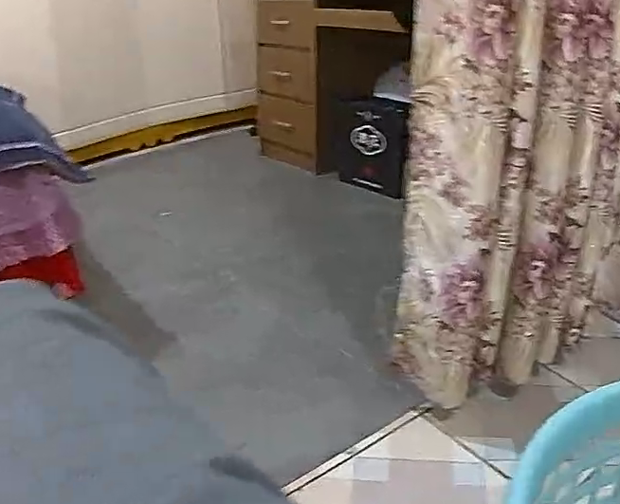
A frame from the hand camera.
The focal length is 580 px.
> In this image, which is closer: pixel x=574, y=53 or pixel x=586, y=331?
pixel x=574, y=53
> Quick one: how much further out is pixel x=125, y=123 than pixel x=84, y=491? In millimetres, please.
around 2310 mm
> Please report the distance between the lens and pixel x=179, y=415. In millimetres, please.
around 314 mm
> I'd like to know the distance between pixel x=586, y=331 and pixel x=179, y=415. In millimetres, please.
around 1104 mm
> Please tell me the depth of pixel x=206, y=9 as seen from the camera. In millimetres, please.
around 2591 mm
